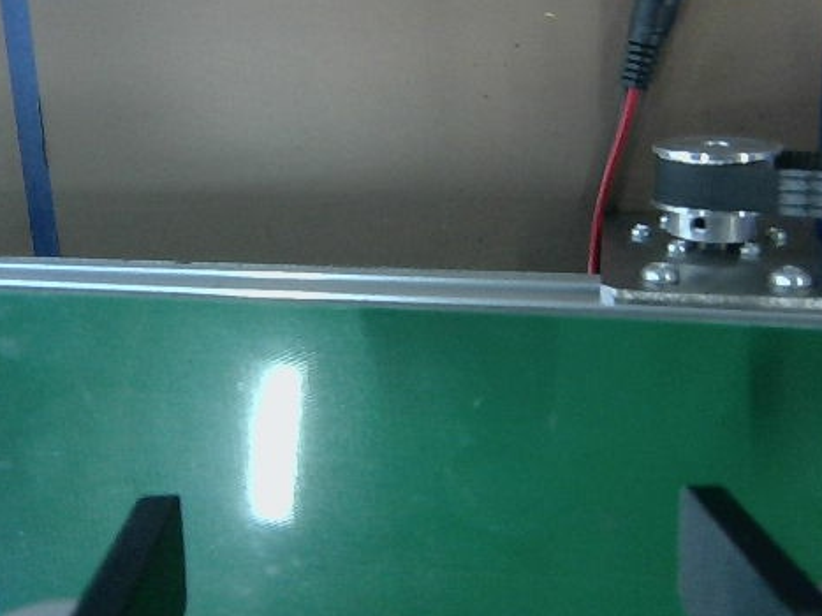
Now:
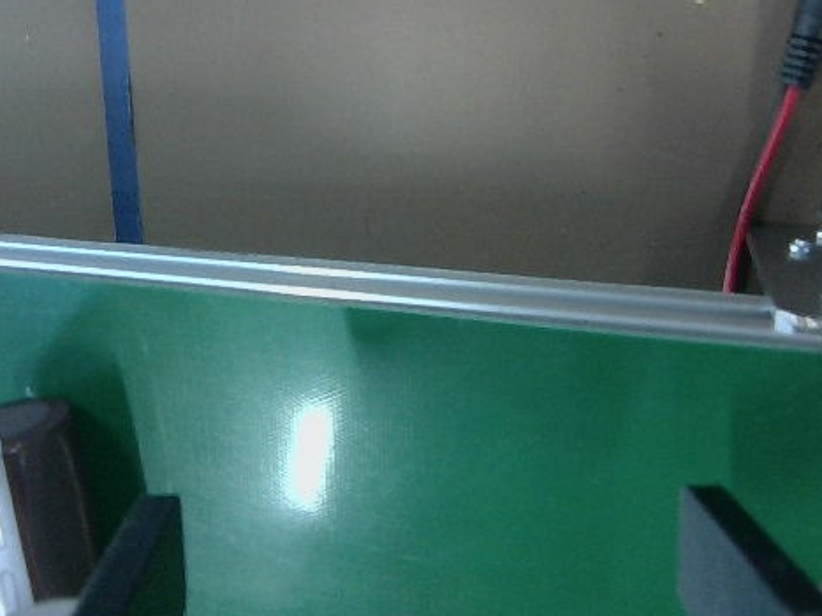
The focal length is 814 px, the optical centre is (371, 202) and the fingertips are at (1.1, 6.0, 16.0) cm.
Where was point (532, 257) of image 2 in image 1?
[419, 253]
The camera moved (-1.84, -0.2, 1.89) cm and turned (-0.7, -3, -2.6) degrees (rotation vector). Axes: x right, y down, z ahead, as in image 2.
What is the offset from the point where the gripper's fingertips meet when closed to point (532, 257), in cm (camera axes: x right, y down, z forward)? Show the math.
In image 1: (419, 253)
Lens distortion: small
Without the rotation = (419, 253) rotated by (0.7, 3, 2.6) degrees = (460, 246)
Parallax in x = 460 - 532 = -72 px
Pixels from centre = 460 - 371 = 89 px
Depth = (focal length × move right - pixels from centre × move ahead) / parallax = (814 × (-1.84) - 89 × 1.89) / (-72) = (-1497.76 - 168.21) / (-72) = -1665.97 / (-72) = 23.1 cm
Right of the camera = (x - centre x) × depth / focal length = (532 - 371) × 23.1 / 814 = 4.6 cm
Down from the camera = (y - centre y) × depth / focal length = (257 - 202) × 23.1 / 814 = 1.6 cm
Offset = (right, down, depth) - fingertips = (4.6, 1.6, 23.1) - (1.1, 6.0, 16.0) = (3.5, -4.4, 7.1) cm
Between the fingers? no
